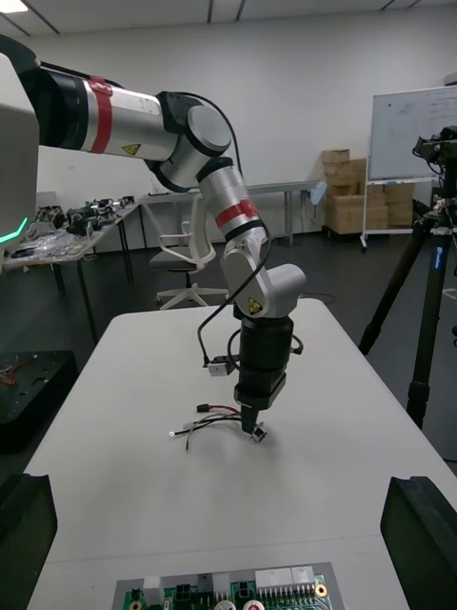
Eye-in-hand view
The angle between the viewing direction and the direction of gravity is 68°.
